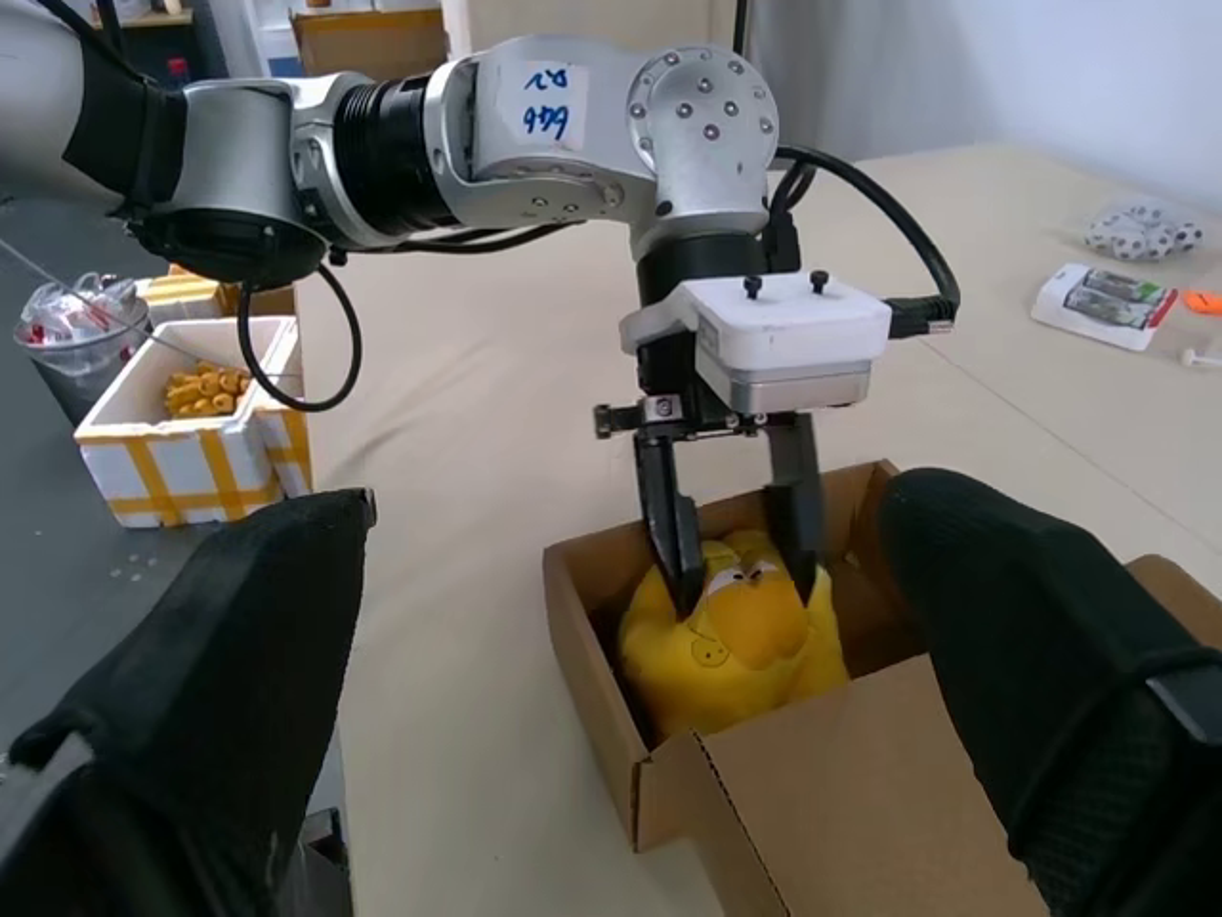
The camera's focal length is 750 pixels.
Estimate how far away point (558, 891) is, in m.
0.243
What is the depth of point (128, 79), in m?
0.268
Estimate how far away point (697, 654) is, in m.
0.247
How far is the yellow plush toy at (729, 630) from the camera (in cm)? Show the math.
Real span ≈ 7.9 cm
Edge pixels: (623, 669), (831, 593)
Span in pixels = √((831 − 623)² + (669 − 593)²) = 221 px
Distance = focal length × real span / span in pixels = 750 × 7.9 / 221 = 26.8 cm
